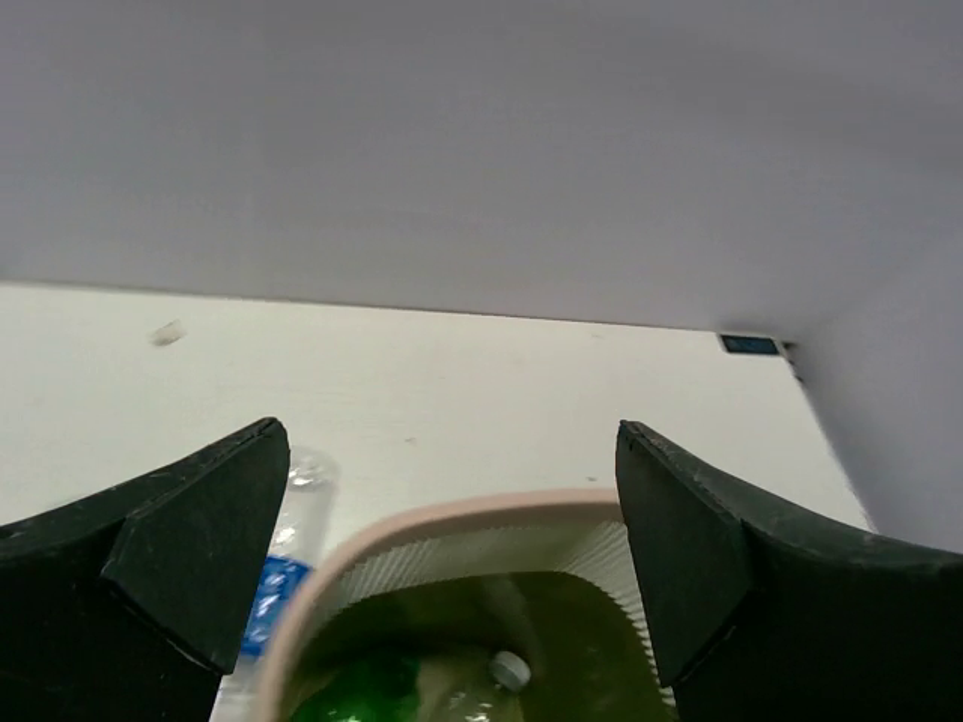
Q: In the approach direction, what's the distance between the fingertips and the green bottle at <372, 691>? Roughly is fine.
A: Looks like 0.01m.
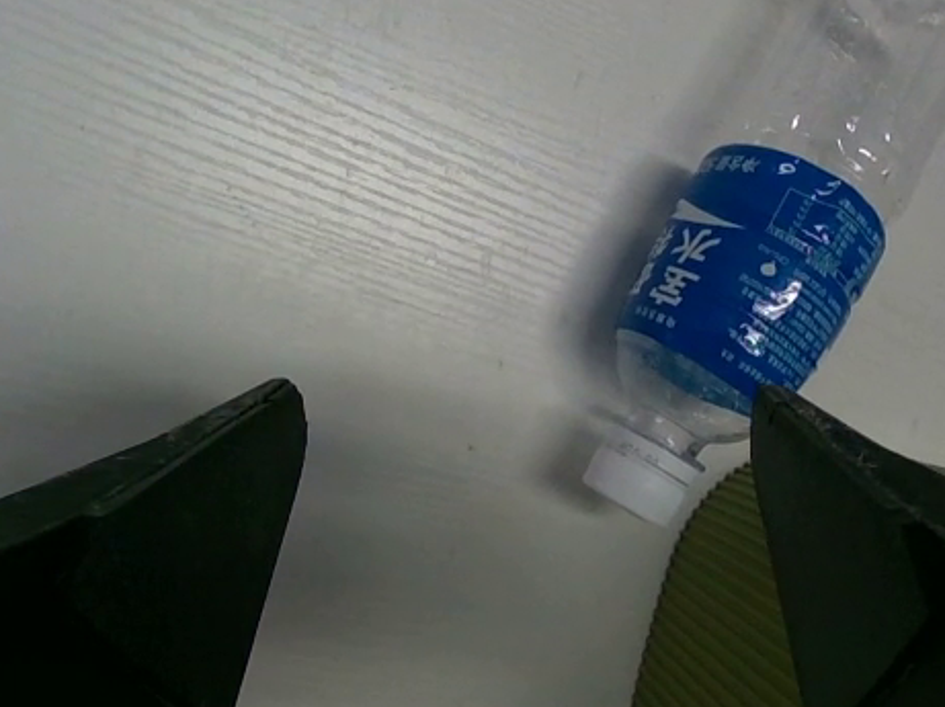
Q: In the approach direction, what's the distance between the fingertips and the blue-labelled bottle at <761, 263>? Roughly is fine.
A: Looks like 0.07m.
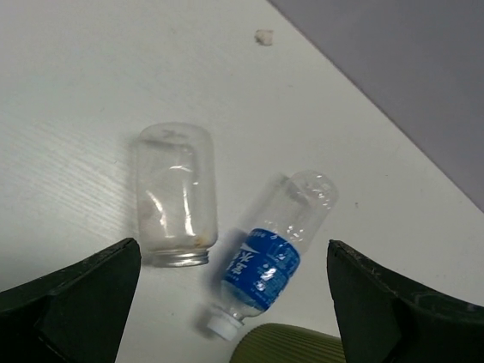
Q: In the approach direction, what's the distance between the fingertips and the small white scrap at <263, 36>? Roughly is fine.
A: Looks like 0.36m.
